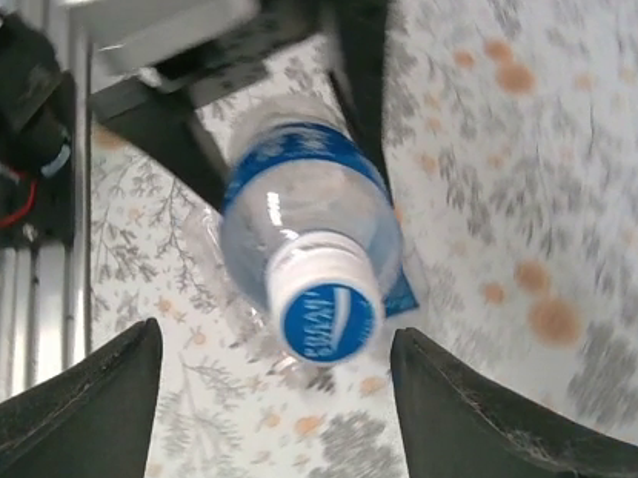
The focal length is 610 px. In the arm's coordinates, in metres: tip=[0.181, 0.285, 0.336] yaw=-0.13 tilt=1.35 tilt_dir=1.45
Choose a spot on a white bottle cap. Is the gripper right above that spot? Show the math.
White bottle cap: pixel (322, 286)
Spot straight below the gripper: (277, 352)
Gap right in the image ≈ 0.012 m
Gap up in the image ≈ 0.014 m
Image right, in the arm's axes = (cos(yaw), sin(yaw)) = (cos(-0.13), sin(-0.13)) = (0.992, -0.130)
Image up, in the arm's axes = (-sin(yaw), cos(yaw)) = (0.130, 0.992)
Move = gap right × image right + gap up × image up = 0.012 × (0.992, -0.130) + 0.014 × (0.130, 0.992) = (0.014, 0.012) m
New position = tip + move = (0.181, 0.285) + (0.014, 0.012) = (0.195, 0.297) m
Distance to move = √(0.014² + 0.012²) = 0.018 m
Lined up (within 0.02 m)? 0.018 < 0.02, so yes
